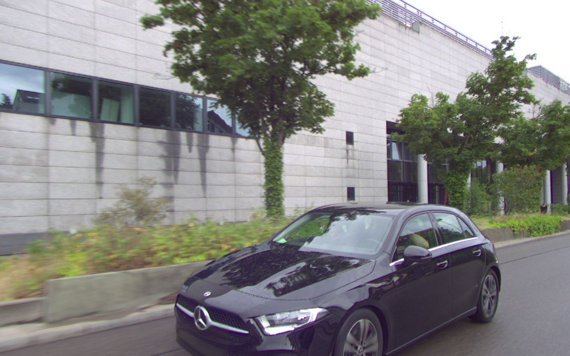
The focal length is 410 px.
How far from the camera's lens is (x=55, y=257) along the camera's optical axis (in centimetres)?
562

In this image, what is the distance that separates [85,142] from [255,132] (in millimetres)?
5764

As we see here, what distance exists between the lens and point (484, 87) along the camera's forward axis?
20972 millimetres

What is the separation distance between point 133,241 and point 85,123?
9.27 meters

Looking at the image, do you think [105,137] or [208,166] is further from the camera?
[208,166]

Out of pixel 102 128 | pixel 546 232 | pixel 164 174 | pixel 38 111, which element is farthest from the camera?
pixel 546 232

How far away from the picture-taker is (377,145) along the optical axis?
25472mm

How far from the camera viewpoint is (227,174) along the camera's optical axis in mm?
17461

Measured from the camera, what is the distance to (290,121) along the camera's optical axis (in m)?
12.5

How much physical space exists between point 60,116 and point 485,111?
18260 mm

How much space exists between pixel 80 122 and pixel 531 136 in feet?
88.1

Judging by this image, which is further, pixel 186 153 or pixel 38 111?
pixel 186 153

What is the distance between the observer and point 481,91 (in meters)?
21.1

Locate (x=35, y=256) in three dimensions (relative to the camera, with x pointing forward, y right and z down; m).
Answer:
(5.18, -3.29, 0.99)

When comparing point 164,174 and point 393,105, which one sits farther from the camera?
point 393,105

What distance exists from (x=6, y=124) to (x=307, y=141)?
1336cm

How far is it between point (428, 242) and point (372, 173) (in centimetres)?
2079

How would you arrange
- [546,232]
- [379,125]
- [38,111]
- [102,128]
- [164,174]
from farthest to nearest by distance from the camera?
[379,125] > [546,232] > [164,174] > [102,128] > [38,111]

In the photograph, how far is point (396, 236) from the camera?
4022mm

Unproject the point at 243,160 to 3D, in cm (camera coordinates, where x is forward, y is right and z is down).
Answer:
(1816, -183, -76)

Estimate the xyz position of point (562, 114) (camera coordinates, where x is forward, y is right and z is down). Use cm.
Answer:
(2827, 1771, -390)

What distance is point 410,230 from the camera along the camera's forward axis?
14.8 ft

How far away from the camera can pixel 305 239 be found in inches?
186
